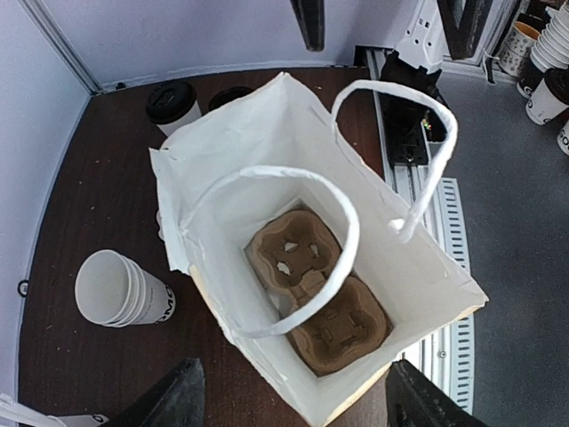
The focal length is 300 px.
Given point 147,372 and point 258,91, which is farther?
point 147,372

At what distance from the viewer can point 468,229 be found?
0.419 meters

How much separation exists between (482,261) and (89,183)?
0.739 metres

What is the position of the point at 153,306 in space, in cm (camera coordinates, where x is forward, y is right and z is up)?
(34.4, -17.8, -10.6)

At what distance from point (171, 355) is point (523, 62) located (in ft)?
2.990

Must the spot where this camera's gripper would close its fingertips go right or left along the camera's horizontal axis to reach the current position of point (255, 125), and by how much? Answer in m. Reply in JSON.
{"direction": "left", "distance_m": 0.031}

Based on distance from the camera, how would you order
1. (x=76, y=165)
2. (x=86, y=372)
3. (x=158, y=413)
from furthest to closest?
1. (x=76, y=165)
2. (x=86, y=372)
3. (x=158, y=413)

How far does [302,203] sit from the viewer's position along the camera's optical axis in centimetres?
42.3

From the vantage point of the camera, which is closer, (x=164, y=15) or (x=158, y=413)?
(x=158, y=413)

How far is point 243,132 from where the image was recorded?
233mm

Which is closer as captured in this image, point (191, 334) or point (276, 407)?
point (276, 407)

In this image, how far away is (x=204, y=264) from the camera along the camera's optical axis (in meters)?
0.200

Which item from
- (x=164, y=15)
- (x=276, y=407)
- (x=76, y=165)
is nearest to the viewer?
(x=276, y=407)

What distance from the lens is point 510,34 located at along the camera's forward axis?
17.77 inches

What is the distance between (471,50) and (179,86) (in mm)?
426

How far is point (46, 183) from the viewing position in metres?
0.538

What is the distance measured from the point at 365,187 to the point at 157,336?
384mm

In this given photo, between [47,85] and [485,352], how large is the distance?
40.39 inches

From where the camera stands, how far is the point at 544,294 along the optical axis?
1.195ft

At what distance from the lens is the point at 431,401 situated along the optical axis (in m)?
0.064

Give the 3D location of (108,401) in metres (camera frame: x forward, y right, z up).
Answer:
(0.366, -0.303, -0.292)

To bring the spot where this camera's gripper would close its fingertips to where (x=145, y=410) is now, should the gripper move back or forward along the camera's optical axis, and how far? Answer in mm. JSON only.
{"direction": "back", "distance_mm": 34}

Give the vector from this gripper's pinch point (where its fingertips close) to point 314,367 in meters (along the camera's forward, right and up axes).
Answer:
(0.236, 0.025, -0.120)

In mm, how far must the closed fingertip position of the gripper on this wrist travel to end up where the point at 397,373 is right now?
34

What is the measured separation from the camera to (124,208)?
1.603 ft

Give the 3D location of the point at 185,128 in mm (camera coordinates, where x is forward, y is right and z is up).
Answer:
(198, -77, 68)

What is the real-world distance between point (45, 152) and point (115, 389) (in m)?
0.548
